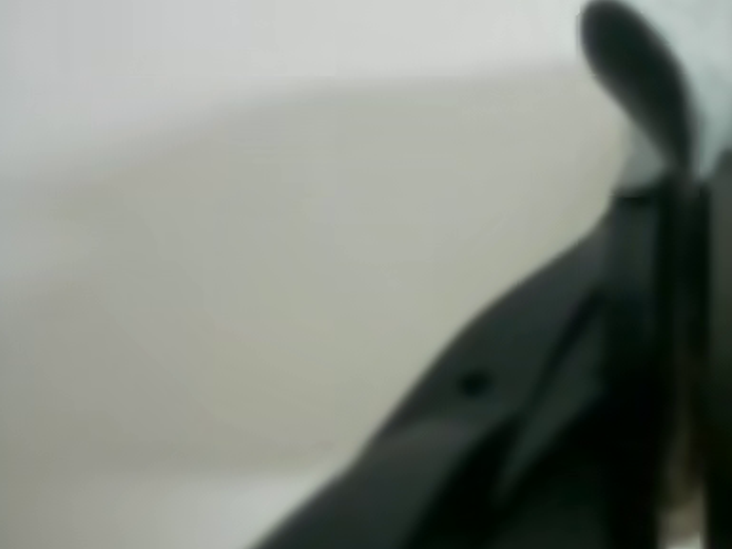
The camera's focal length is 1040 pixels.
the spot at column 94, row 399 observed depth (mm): 267
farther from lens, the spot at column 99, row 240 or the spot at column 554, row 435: spot at column 99, row 240
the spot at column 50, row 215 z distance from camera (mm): 268
